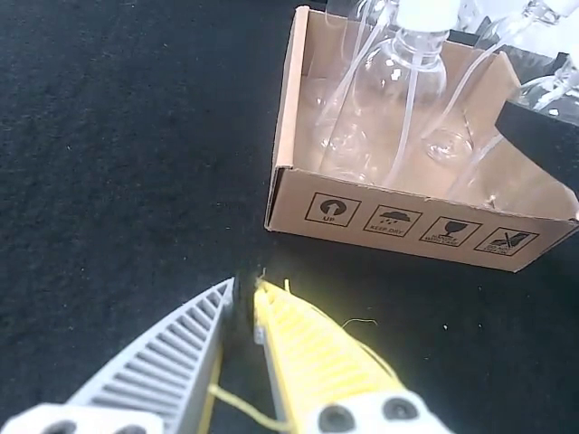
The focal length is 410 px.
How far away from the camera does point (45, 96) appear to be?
25.7 cm

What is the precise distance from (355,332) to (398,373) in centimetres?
2.7

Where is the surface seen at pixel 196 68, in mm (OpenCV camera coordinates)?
(-60, -104, 297)

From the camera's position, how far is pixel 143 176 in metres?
0.236

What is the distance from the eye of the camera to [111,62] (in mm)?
284

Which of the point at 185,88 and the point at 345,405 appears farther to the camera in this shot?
the point at 185,88

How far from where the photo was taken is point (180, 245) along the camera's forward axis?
21.5 cm

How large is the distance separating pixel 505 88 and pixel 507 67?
16 millimetres

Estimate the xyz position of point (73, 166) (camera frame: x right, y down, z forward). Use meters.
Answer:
(-0.116, -0.025, 0.231)

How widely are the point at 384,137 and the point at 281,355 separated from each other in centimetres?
22.0

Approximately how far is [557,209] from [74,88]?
0.292 m

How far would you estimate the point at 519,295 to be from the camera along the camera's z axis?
0.769ft

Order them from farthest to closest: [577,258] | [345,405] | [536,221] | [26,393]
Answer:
1. [577,258]
2. [536,221]
3. [26,393]
4. [345,405]

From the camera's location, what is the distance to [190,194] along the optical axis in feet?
0.769

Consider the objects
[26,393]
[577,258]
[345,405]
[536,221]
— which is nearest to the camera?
[345,405]

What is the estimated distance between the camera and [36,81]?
263 mm

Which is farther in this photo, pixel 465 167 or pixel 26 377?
pixel 465 167

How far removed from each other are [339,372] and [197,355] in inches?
1.27

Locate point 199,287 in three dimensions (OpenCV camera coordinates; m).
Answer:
(-0.040, 0.038, 0.204)

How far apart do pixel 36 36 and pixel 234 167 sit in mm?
174

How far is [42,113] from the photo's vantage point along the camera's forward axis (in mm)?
249

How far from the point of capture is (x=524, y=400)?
0.656 ft

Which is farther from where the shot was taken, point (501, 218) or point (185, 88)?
point (185, 88)
